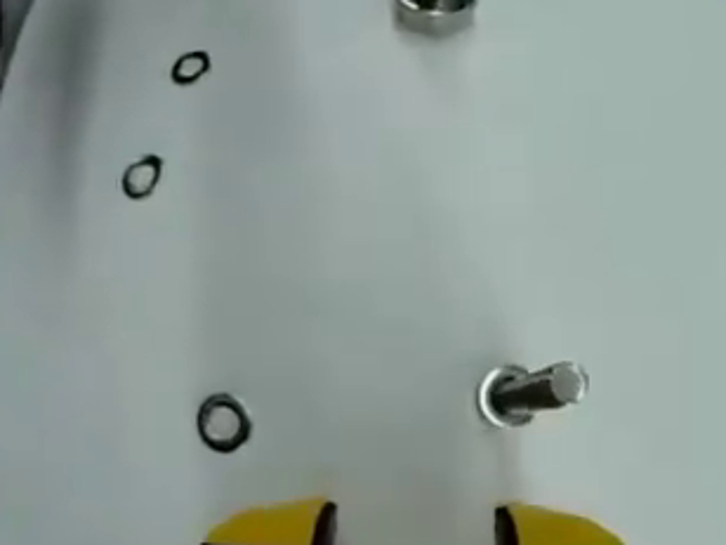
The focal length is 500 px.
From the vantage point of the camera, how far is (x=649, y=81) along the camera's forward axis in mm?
182

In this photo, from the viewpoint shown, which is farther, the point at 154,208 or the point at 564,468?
the point at 154,208

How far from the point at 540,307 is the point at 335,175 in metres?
0.084

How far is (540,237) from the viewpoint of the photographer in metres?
0.164

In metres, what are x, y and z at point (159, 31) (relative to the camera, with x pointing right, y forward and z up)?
(-0.100, 0.208, 0.116)

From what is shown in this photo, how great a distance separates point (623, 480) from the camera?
138 mm

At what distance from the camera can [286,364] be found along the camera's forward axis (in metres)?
0.158

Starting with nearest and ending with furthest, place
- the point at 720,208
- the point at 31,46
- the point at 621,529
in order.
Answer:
the point at 621,529
the point at 720,208
the point at 31,46

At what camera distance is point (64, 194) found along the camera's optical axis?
18.5 centimetres

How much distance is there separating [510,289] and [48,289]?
0.176 metres

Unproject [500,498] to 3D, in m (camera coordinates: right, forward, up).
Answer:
(0.042, 0.140, -0.070)

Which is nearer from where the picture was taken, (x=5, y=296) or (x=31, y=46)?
(x=5, y=296)

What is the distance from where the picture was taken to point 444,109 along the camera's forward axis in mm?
182

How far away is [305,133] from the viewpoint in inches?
7.18

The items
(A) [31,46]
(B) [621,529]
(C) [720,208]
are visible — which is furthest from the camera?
(A) [31,46]

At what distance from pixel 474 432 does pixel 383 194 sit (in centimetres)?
8.6

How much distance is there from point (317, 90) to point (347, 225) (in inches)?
2.36

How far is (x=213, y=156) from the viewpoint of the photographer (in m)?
0.183

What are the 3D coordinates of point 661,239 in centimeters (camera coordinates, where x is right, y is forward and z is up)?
(10.9, 16.1, 1.3)

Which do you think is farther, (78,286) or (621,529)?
(78,286)

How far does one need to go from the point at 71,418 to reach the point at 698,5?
0.352 meters

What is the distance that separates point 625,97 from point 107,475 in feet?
0.817

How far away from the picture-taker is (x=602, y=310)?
0.509ft
